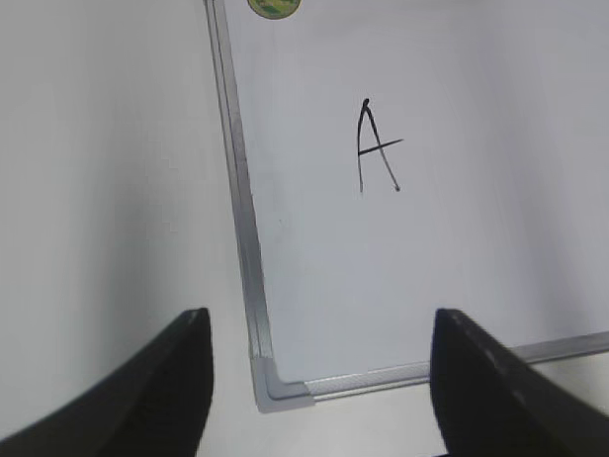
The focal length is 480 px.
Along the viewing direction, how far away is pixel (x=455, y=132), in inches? 19.0 inches
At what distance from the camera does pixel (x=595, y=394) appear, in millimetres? 440 millimetres
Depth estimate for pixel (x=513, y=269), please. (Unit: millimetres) 458 millimetres
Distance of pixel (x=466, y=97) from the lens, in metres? 0.493 metres
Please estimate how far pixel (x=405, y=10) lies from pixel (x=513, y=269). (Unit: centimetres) 28.7 centimetres
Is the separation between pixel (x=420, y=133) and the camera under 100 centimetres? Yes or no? yes
